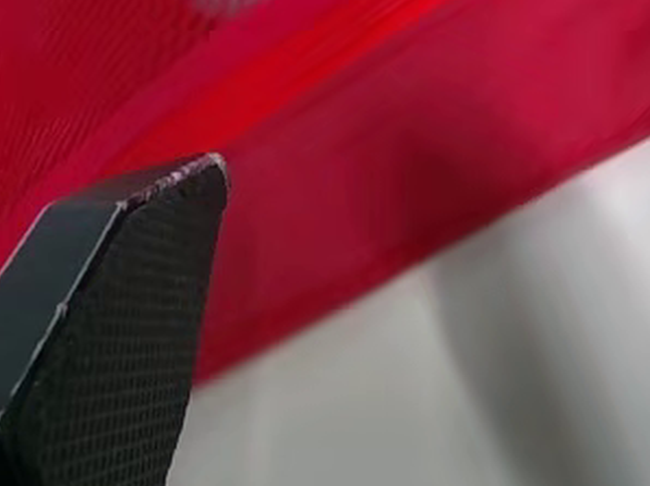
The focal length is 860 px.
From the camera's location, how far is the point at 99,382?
7.1cm

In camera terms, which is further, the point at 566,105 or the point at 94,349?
the point at 566,105

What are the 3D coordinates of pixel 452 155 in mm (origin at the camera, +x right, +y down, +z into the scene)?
(18, -13, 121)

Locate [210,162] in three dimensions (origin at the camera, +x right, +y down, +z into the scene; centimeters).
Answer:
(-1.3, -0.9, 9.9)

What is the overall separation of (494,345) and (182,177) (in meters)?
0.06

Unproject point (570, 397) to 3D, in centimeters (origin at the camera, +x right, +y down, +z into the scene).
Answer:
(3.3, 2.1, 11.5)

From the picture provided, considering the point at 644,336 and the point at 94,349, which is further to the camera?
the point at 644,336

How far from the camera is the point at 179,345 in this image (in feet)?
0.29

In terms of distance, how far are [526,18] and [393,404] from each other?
60 millimetres

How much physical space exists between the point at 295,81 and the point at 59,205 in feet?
0.17

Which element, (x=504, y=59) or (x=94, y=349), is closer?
(x=94, y=349)

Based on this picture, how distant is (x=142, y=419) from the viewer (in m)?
0.08

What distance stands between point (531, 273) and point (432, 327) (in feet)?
0.06

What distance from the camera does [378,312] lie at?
136 millimetres

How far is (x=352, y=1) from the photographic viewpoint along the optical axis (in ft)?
0.40

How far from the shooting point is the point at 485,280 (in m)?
0.13

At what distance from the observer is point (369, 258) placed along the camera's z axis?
5.17 inches

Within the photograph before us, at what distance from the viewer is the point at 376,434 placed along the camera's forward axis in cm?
13.1

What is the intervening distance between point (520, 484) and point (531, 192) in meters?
0.04

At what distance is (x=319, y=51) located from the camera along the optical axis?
0.407 ft

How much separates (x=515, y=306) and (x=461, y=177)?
2.0 cm
